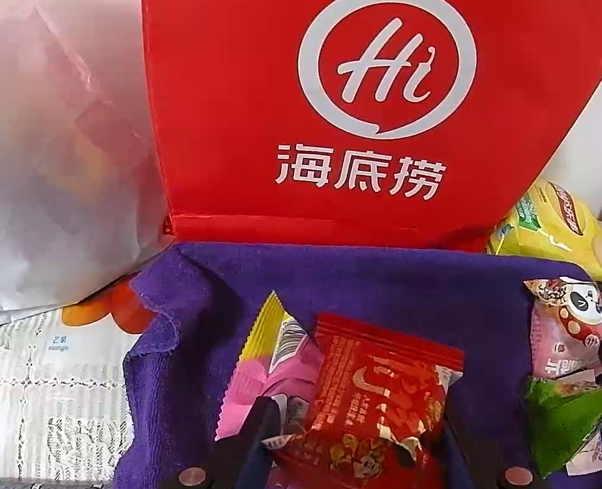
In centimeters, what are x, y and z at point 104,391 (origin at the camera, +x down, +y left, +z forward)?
(8.2, 12.4, 18.9)

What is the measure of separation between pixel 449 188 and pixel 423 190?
0.02m

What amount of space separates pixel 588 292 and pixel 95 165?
13.00 inches

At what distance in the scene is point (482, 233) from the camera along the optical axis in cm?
23.6

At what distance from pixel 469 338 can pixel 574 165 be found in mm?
281

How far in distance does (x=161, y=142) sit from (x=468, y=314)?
23.0 cm

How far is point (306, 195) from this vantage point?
0.21 m

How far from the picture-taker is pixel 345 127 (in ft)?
0.59

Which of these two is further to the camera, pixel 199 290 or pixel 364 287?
pixel 364 287

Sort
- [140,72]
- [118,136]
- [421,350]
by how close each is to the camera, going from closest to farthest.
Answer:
[421,350]
[118,136]
[140,72]

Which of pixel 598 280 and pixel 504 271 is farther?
pixel 598 280

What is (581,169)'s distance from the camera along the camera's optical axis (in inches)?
13.36

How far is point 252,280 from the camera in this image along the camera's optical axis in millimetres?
233

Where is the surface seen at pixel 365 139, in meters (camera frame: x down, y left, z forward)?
(-0.056, -0.032, 0.186)

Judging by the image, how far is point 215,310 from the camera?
0.698 ft

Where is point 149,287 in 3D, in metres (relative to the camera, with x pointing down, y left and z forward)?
(0.021, 0.087, 0.196)

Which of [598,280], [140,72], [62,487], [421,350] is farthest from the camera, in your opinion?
[598,280]

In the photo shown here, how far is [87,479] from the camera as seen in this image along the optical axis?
0.15 meters

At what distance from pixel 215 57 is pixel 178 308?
125mm

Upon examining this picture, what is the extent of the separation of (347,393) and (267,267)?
0.14 m

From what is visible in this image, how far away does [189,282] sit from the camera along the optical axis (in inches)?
7.91

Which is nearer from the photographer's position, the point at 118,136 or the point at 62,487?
the point at 62,487

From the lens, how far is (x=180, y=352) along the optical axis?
0.18m
